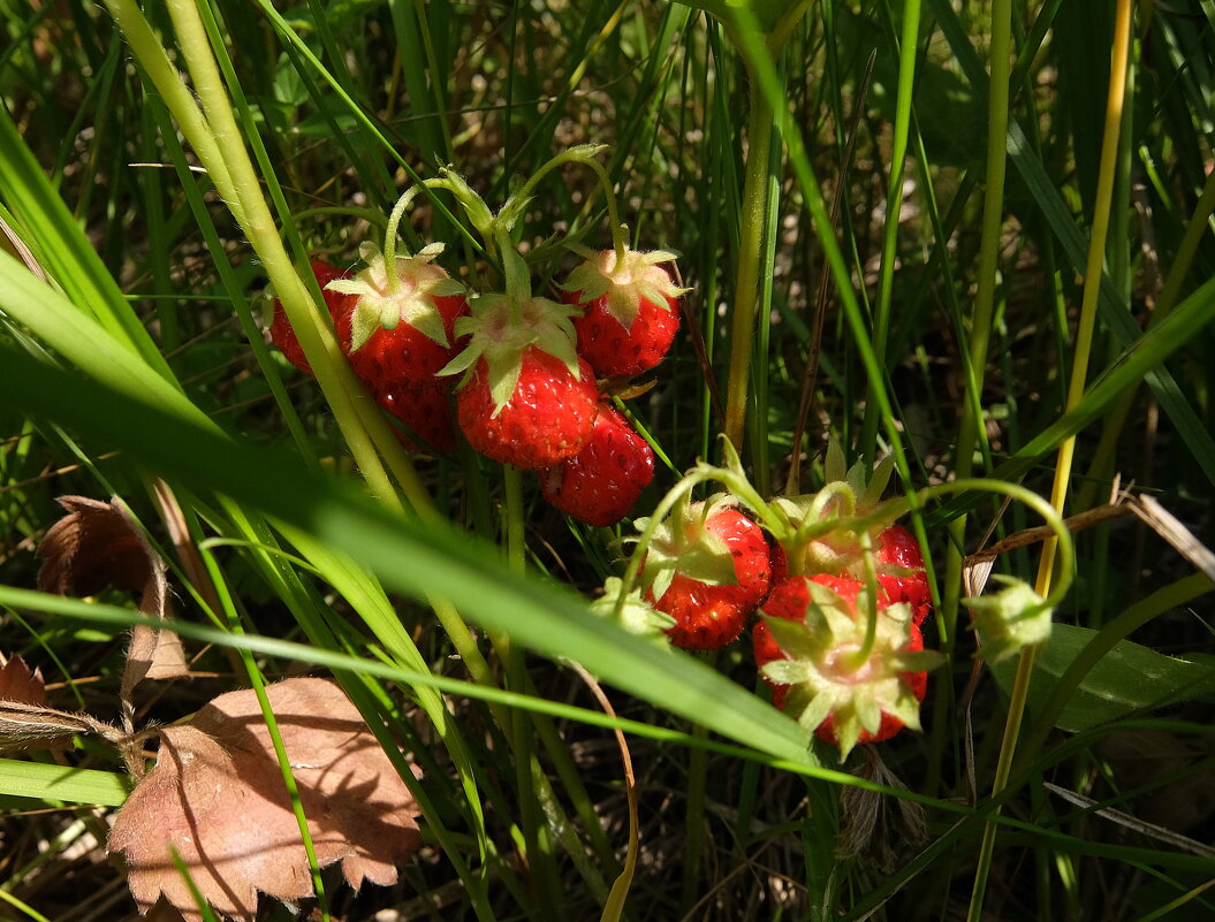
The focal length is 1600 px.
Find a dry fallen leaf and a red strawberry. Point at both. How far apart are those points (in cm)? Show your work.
Dry fallen leaf: pixel (118, 566), depth: about 17.6 cm
Red strawberry: pixel (832, 667), depth: about 12.2 cm
Offset across the image: about 7.1 cm
Depth offset = 17.6 - 12.2 = 5.4 cm
Distance = sqrt(offset across the image^2 + depth offset^2) = sqrt(7.1^2 + 5.4^2) = 8.9 cm
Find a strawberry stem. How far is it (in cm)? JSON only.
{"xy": [994, 487], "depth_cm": 11.2}
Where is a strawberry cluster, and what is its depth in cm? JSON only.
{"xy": [507, 356], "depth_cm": 13.4}
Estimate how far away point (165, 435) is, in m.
0.09
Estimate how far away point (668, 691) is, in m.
0.10
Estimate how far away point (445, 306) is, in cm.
14.0
